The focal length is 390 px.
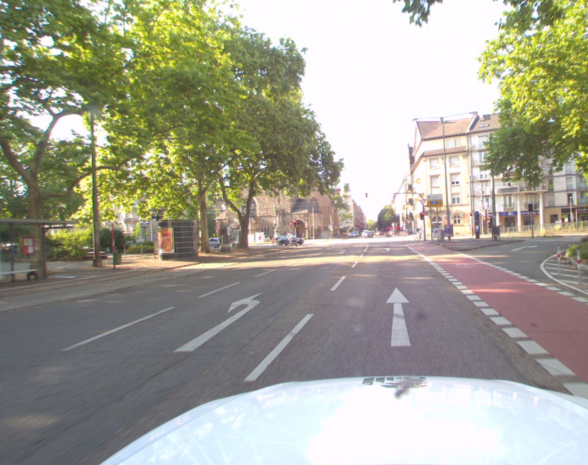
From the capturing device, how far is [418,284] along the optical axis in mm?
9884

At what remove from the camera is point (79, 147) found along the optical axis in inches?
937

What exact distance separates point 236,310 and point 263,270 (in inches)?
385

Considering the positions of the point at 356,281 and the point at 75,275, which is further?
the point at 75,275

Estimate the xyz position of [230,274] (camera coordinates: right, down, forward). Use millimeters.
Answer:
(-2399, 1709, 17313)

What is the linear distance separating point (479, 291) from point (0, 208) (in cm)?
7187

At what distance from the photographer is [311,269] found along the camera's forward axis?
16.3 meters

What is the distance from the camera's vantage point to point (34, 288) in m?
16.3

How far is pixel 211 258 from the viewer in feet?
103

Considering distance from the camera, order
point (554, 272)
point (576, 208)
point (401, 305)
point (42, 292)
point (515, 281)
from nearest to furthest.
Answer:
point (401, 305) → point (515, 281) → point (554, 272) → point (42, 292) → point (576, 208)

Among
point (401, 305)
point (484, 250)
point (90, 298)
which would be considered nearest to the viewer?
point (401, 305)

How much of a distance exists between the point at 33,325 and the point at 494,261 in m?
14.7

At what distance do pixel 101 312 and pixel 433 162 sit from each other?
6962 centimetres

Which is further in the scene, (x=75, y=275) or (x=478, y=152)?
(x=478, y=152)

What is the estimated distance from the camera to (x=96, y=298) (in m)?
12.5

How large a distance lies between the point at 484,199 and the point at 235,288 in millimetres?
64503

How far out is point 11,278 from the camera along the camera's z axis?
70.8 feet

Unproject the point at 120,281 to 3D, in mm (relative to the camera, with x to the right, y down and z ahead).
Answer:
(-6843, 2007, 18534)

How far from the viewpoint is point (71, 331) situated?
7.54 meters

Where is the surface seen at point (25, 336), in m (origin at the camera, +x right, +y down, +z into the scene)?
(-4.08, 1.63, 7.47)

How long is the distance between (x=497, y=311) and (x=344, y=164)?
39513 millimetres

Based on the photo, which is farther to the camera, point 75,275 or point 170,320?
point 75,275

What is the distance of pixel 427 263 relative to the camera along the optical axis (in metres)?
15.4
